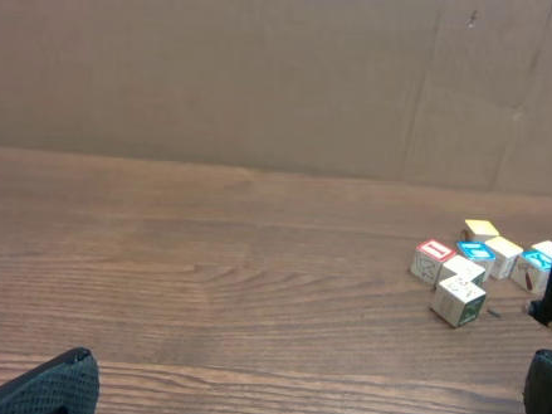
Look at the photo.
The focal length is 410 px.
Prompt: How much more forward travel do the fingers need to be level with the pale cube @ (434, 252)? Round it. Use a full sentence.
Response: The pale cube @ (434, 252) lies ahead of the gripper tips, along the gripper axis, by 28 centimetres.

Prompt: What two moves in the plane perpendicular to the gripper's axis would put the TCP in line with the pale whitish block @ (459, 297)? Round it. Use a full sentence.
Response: To center the pale whitish block @ (459, 297) on the tool axis, the gripper moves 13 centimetres to the right and 13 centimetres down.

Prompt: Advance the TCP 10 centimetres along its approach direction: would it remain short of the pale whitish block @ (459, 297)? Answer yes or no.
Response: yes

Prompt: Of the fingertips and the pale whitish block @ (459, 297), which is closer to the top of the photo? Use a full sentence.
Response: The pale whitish block @ (459, 297) is nearer the top of the photo than the fingertips.

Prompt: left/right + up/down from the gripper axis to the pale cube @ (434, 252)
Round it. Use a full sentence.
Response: Aligning the claw with the pale cube @ (434, 252) in the end effector's frame takes 13 centimetres to the right and 13 centimetres down.

